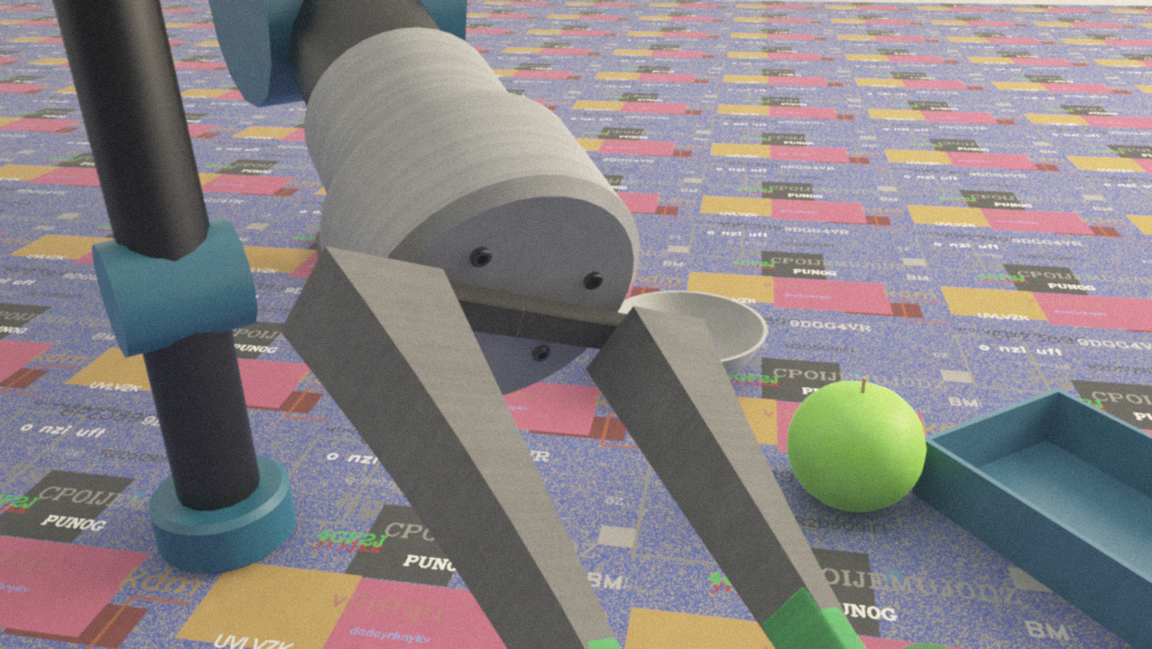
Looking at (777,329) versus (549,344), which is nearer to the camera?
(549,344)

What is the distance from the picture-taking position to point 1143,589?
1.574 feet

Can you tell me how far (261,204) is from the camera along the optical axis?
1140 mm

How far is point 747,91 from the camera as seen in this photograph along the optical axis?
5.426ft

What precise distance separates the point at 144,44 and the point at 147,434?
332 millimetres

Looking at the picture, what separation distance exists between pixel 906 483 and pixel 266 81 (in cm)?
43.3

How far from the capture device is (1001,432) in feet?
2.064

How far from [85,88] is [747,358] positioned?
46.8 centimetres

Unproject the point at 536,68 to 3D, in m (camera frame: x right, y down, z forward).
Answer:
(-0.076, -0.500, 1.854)

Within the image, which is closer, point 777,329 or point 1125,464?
point 1125,464

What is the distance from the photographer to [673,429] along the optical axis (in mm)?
221

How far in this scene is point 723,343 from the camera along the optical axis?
78.3cm

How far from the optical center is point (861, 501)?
56.6 centimetres

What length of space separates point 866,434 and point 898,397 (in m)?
0.044

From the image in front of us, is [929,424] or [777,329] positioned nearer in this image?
[929,424]

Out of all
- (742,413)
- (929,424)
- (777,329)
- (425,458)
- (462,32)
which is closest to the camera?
(425,458)

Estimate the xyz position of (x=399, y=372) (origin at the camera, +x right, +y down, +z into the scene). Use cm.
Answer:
(-3.2, 0.9, 17.1)

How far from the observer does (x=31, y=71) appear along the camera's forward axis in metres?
1.886

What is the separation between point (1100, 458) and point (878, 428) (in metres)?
0.185

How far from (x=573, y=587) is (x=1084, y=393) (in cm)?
69.2

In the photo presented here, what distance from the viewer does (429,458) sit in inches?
6.57

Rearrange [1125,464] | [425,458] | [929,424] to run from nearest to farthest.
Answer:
1. [425,458]
2. [1125,464]
3. [929,424]

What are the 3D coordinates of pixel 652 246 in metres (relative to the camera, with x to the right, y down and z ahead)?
(0.081, -0.082, 1.004)
